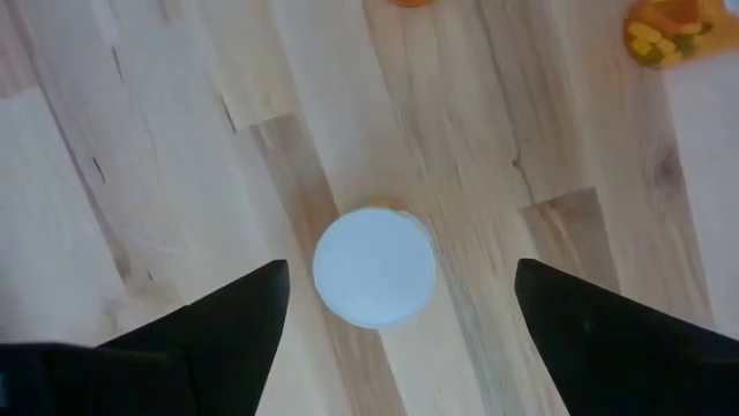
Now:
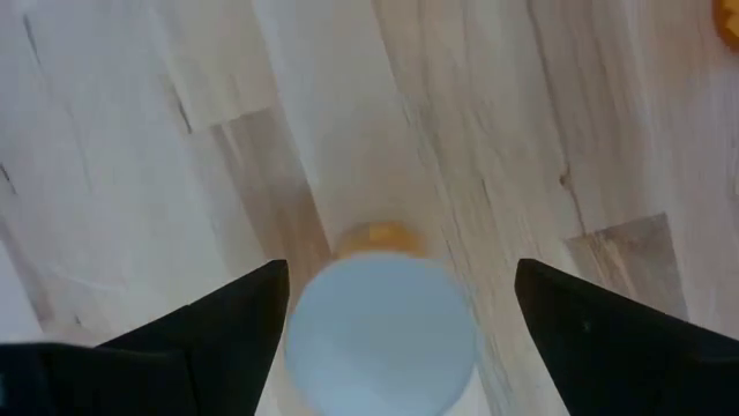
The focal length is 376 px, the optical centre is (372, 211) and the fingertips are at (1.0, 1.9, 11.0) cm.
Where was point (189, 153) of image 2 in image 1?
[234, 147]
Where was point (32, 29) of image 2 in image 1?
[117, 55]
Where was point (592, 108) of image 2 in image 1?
[536, 108]
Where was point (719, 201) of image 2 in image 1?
[635, 176]
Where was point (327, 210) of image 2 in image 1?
[339, 191]
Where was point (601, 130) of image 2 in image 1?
[543, 124]
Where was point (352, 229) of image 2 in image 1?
[358, 204]
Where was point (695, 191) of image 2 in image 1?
[616, 169]
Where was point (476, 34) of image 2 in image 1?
[447, 52]
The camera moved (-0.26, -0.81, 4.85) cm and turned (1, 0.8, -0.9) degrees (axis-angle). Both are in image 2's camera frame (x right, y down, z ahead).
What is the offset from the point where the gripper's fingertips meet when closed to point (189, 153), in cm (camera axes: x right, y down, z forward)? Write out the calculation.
Match in image 1: (234, 147)
Lens distortion: small
Corrected for the turn = (234, 147) rotated by (-1, -0.8, 0.9) degrees = (229, 151)
Disparity in x = 229 - 189 = 40 px
Pixels from centre = 229 - 372 = -143 px
Depth = (focal length * move right - pixels from centre * move ahead) / disparity = (376 * (-0.26) - (-143) * 4.85) / 40 = (-97.76 - (-693.55)) / 40 = 595.79 / 40 = 14.9 cm
Right of the camera = (x - centre x) * depth / focal length = (189 - 372) * 14.9 / 376 = -7.3 cm
Down from the camera = (y - centre y) * depth / focal length = (153 - 211) * 14.9 / 376 = -2.3 cm
Offset = (right, down, depth) - fingertips = (-7.3, -2.3, 14.9) - (1.0, 1.9, 11.0) = (-8.3, -4.2, 3.9) cm
If I closed now, would that point be between the fingertips? no
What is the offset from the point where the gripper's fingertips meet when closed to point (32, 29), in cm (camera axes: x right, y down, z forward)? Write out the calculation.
Match in image 1: (117, 55)
Lens distortion: small
Corrected for the turn = (117, 55) rotated by (-1, -0.8, 0.9) degrees = (114, 57)
Disparity in x = 114 - 32 = 82 px
Pixels from centre = 114 - 372 = -258 px
Depth = (focal length * move right - pixels from centre * move ahead) / disparity = (376 * (-0.26) - (-258) * 4.85) / 82 = (-97.76 - (-1251.3)) / 82 = 1153.54 / 82 = 14.1 cm
Right of the camera ≈ -12.9 cm
Down from the camera ≈ -6.9 cm
Offset = (right, down, depth) - fingertips = (-12.9, -6.9, 14.1) - (1.0, 1.9, 11.0) = (-13.9, -8.8, 3.1) cm
If I closed now, would that point be between the fingertips? no
